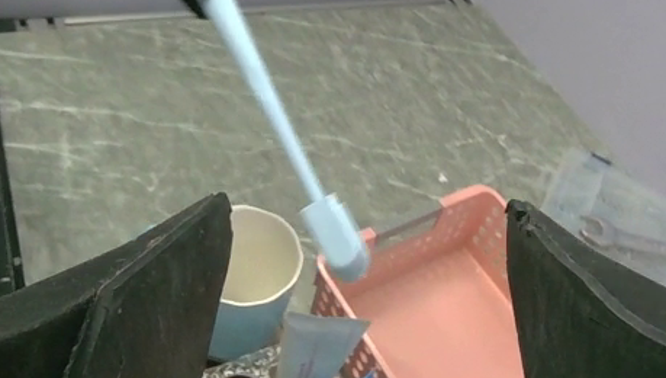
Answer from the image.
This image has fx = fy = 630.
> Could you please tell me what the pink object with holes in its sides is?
A plastic basket.
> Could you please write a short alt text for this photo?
Dark gripper fingers frame a light blue stick-like object above a cup and a pink basket on a grey-green surface.
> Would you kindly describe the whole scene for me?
The view looks down past two dark gripper fingers at a grey-green surface with pale, marble-like veins. A light blue stick-like object, slightly blurred, reaches in from the top towards a cup with a cream interior and a pink basket. A pale tube stands near the bottom, and a clear plastic item lies at the right.
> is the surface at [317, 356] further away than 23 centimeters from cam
yep
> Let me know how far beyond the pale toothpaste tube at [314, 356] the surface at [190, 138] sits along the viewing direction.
The gap is 30 centimeters.
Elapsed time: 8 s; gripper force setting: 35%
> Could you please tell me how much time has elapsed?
8 s
